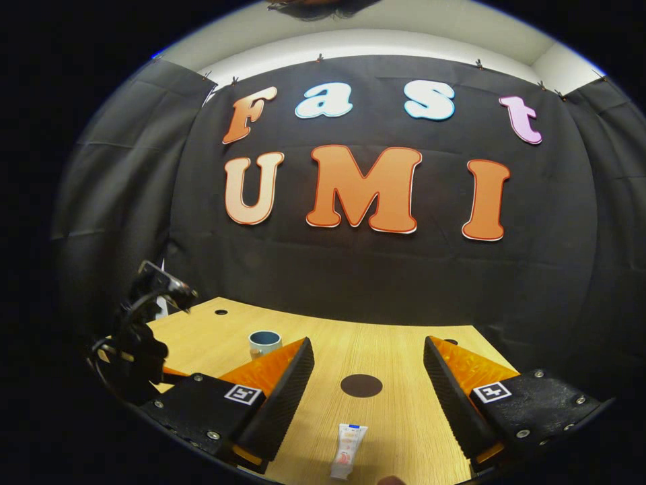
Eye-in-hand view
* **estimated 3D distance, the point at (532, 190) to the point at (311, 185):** 75.0 cm
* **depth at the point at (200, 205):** 82.2 cm
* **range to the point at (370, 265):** 66.5 cm
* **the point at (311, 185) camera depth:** 68.6 cm
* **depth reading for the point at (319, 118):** 65.7 cm
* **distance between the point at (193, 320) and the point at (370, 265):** 63.5 cm
